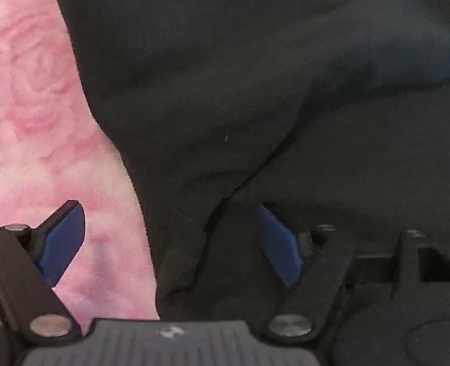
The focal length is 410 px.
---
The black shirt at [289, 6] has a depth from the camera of 7.1 in.
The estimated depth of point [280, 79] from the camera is 6.6 in.
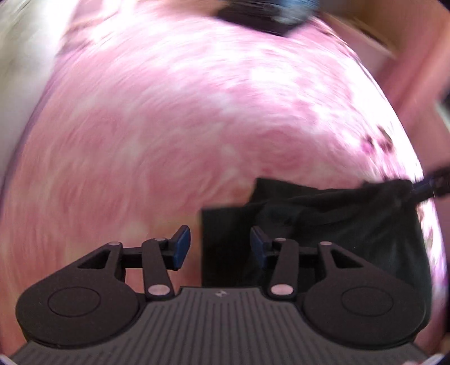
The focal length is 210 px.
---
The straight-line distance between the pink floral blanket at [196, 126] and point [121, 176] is 5.5 in.
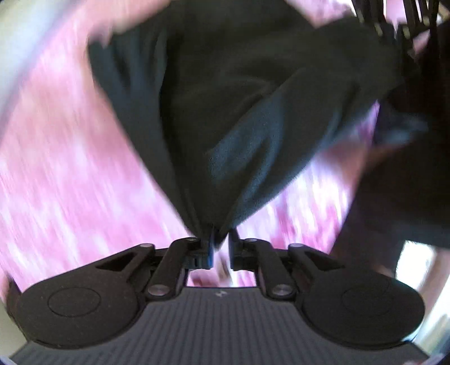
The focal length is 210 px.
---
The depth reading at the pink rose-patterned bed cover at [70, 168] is 10.5 in.
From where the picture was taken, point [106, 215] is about 10.2 in away.
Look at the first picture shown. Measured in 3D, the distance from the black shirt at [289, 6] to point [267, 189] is 3.5 in.
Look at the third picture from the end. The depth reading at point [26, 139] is 7.7 in.
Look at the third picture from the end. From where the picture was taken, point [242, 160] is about 6.6 in away.
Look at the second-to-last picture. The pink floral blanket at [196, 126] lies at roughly 12.7 in from the camera.
